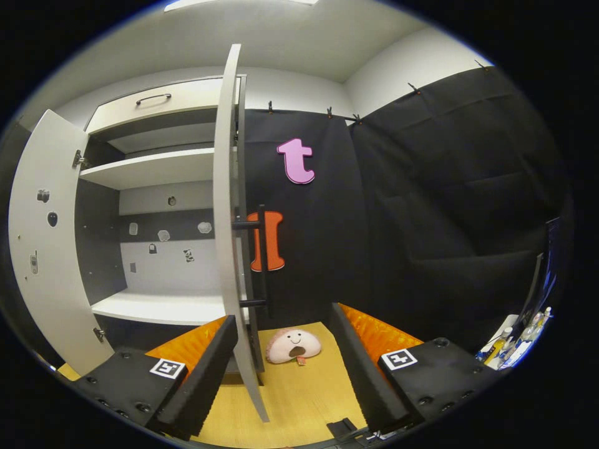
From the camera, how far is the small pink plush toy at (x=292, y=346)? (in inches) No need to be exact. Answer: About 27 inches.
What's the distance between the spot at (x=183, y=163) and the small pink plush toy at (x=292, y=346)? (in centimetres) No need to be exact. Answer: It comes to 85 centimetres.
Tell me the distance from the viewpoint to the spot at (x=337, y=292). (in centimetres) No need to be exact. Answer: Approximately 99 centimetres.
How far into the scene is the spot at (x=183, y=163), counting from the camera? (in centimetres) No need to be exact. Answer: About 43 centimetres from the camera.
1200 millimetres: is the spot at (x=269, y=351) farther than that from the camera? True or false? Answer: False.
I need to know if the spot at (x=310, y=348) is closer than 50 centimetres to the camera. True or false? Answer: False.
